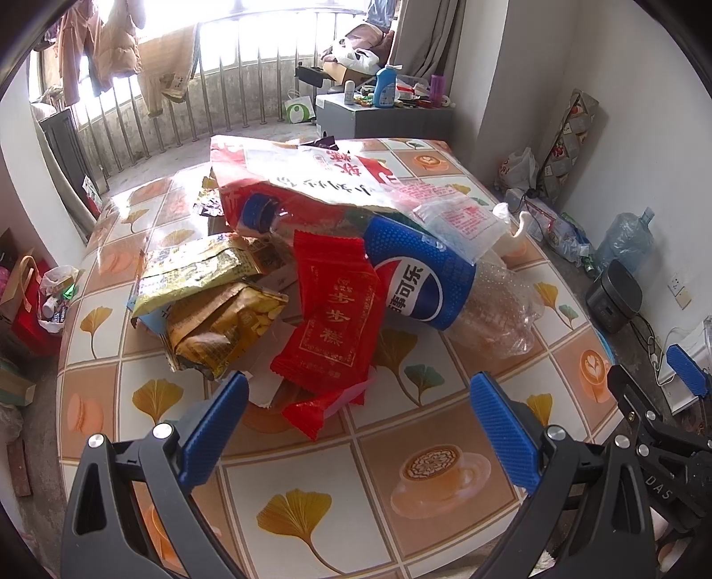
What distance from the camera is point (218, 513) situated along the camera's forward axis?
0.408ft

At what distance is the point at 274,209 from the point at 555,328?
28.8 cm

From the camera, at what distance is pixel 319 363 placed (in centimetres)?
17.8

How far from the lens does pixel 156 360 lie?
0.606 ft

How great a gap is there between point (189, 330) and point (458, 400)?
19.2cm

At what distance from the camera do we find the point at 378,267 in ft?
0.570

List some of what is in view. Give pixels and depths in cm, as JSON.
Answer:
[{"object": "empty Pepsi bottle", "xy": [427, 285], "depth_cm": 17.2}, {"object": "tiled table", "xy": [445, 526], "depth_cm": 12.9}, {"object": "large red-and-white plastic bag", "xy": [338, 178], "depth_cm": 20.5}, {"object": "red snack wrapper", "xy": [334, 325], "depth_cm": 18.9}]

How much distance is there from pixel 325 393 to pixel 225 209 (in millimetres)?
167

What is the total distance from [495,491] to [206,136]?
2509 millimetres

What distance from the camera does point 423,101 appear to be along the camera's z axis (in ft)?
3.141

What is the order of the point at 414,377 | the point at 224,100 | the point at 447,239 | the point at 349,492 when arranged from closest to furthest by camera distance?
the point at 349,492, the point at 447,239, the point at 414,377, the point at 224,100

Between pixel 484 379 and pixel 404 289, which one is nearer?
pixel 484 379

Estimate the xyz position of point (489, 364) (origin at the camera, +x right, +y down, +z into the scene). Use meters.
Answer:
(0.111, 0.055, 0.206)

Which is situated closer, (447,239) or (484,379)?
(484,379)

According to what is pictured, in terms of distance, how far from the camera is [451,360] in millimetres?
208

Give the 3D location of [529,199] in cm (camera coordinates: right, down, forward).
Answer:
(88.4, -51.2, 112.3)

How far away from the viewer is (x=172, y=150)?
158.3 centimetres

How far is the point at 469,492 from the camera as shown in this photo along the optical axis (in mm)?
143
